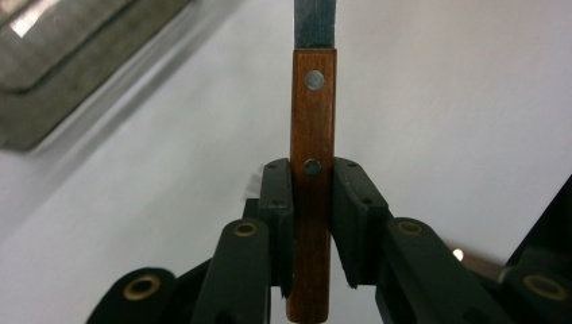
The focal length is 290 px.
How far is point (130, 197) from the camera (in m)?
0.164
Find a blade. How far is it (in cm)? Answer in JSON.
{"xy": [310, 24], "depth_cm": 7.8}
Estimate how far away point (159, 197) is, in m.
0.164
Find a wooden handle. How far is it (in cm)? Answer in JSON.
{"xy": [312, 100], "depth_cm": 8.1}
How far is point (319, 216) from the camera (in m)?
0.090
